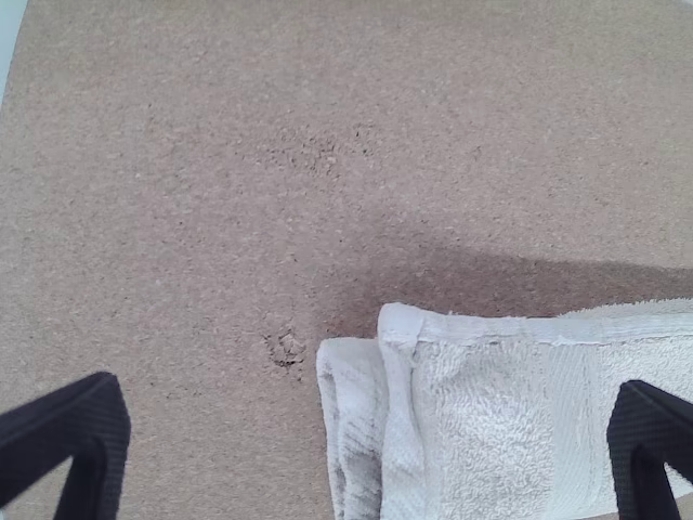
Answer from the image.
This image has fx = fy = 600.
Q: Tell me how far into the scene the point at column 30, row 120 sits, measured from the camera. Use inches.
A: 7 in.
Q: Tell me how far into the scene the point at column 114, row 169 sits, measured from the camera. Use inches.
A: 8 in.
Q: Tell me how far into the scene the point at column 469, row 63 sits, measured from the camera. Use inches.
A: 9 in.
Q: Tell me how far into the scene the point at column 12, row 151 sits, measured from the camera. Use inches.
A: 7 in.
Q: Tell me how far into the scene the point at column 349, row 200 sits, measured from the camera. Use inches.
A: 8 in.
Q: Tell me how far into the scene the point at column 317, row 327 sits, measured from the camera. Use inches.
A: 8 in.
